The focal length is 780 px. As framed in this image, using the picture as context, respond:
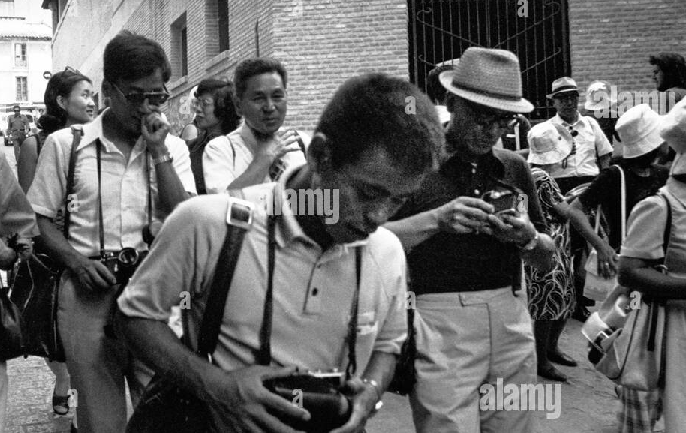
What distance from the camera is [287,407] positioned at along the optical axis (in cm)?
167

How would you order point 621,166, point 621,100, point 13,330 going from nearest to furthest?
point 13,330
point 621,166
point 621,100

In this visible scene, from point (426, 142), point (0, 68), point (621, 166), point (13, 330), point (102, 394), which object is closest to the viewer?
point (426, 142)

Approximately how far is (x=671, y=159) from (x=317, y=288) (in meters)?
4.54

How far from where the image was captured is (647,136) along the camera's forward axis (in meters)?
4.88

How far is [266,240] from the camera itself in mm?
1858

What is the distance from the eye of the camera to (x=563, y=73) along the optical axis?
40.4ft

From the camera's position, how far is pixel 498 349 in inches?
120

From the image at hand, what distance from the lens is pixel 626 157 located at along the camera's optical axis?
16.6 ft

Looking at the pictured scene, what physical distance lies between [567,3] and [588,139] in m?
5.12

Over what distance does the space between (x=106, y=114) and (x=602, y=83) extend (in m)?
9.06

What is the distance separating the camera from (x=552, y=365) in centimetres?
611

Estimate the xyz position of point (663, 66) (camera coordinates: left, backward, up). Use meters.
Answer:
(-3.13, -7.89, 1.46)

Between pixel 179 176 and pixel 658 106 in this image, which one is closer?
pixel 179 176

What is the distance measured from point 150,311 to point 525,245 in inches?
64.9

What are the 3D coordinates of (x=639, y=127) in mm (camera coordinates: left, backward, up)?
(-1800, -4885, 536)

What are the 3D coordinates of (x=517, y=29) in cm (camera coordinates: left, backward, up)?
(-266, -1225, 286)

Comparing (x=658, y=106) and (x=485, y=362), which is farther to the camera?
(x=658, y=106)

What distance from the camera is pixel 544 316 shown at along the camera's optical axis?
5.80 metres

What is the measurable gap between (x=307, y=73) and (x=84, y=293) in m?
9.49

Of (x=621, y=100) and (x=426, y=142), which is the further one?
(x=621, y=100)

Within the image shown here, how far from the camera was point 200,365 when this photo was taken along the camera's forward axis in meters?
1.79

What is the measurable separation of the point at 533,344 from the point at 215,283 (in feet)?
5.79
